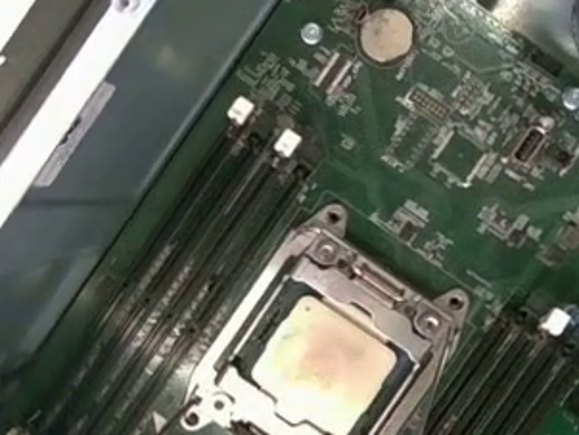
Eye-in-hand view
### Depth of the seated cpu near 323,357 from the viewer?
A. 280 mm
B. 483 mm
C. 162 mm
A.

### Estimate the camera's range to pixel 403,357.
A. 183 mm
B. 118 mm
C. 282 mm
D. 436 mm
C.

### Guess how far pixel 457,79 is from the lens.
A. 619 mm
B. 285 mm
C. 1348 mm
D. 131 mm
B.

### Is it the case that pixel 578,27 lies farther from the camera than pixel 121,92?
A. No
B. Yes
B.

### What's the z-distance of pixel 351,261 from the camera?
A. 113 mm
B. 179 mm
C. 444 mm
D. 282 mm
D.

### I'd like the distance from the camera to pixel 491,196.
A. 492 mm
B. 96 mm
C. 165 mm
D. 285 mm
D.

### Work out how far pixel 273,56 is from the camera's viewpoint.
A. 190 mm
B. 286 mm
B.

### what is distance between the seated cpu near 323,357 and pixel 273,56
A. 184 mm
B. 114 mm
B.

